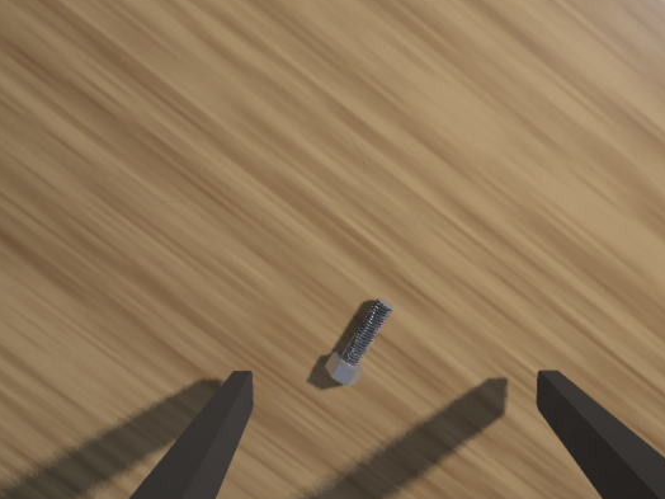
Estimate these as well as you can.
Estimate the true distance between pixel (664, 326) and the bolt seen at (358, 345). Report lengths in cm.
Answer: Approximately 9.0 centimeters
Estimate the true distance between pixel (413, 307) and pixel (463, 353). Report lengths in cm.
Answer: Approximately 2.1 centimeters
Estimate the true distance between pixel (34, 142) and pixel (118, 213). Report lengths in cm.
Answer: Approximately 3.1 centimeters
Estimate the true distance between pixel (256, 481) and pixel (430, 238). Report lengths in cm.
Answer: Approximately 9.6 centimeters
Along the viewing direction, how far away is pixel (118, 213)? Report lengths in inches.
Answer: Approximately 6.5 inches
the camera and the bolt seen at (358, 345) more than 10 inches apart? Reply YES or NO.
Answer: NO
